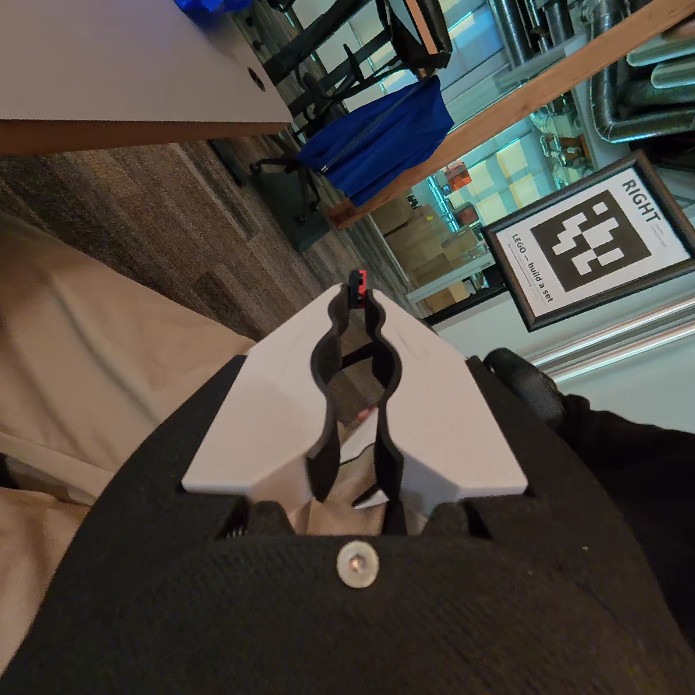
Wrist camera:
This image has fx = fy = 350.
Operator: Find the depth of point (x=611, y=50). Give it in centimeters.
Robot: About 202.3 centimeters from the camera.
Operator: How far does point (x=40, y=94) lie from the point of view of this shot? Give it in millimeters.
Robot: Its depth is about 182 millimeters.
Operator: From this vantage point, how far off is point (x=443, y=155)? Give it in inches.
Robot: 97.5 inches from the camera.
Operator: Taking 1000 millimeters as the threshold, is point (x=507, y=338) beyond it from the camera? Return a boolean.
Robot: True
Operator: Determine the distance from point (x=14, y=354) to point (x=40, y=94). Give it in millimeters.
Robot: My estimate is 160 millimeters.
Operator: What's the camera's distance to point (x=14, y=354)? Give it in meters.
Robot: 0.243 meters.
